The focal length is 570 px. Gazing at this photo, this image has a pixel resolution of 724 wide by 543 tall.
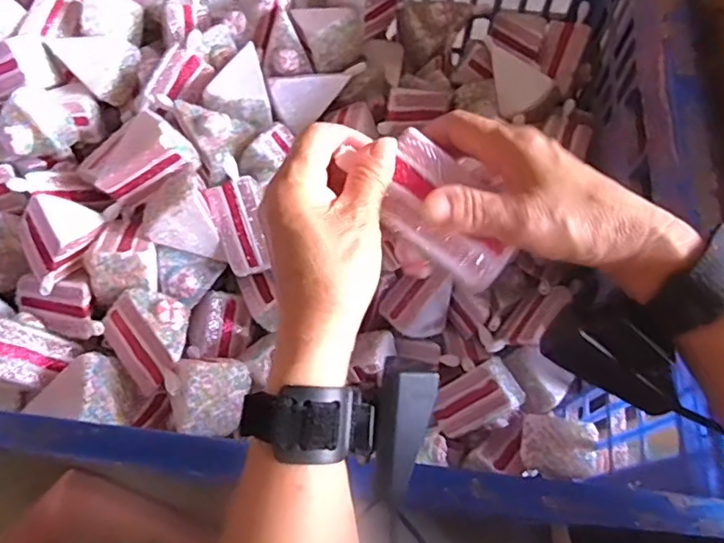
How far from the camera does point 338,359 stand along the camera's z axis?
284mm

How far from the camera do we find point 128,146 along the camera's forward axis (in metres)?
0.553

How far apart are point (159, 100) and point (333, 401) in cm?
45.8

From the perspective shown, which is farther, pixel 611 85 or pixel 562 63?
pixel 562 63

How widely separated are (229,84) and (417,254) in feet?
1.197

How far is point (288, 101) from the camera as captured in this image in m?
0.606

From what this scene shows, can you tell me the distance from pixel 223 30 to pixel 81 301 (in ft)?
1.122

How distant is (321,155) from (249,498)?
17.4cm

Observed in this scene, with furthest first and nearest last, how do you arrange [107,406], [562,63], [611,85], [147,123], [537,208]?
[562,63] → [611,85] → [147,123] → [107,406] → [537,208]

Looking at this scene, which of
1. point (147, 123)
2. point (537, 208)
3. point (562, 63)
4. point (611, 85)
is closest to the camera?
point (537, 208)

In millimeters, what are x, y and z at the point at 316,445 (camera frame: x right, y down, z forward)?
(-22, 82, 268)

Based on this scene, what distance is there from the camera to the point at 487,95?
0.668 meters

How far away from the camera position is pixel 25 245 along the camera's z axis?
0.531m

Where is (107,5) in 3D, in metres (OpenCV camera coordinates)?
(-0.308, -0.322, 0.689)

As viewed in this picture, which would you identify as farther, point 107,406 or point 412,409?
point 107,406

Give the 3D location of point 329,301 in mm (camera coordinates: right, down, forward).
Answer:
(-16, 14, 275)

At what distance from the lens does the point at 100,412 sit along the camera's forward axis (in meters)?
0.478

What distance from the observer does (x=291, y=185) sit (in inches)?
11.00

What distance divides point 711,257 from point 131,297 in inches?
17.51

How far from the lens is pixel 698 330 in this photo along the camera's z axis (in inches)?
11.16

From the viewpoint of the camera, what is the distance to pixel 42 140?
58.8 centimetres

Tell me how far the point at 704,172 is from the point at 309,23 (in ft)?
1.430

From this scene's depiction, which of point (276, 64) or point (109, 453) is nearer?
point (109, 453)
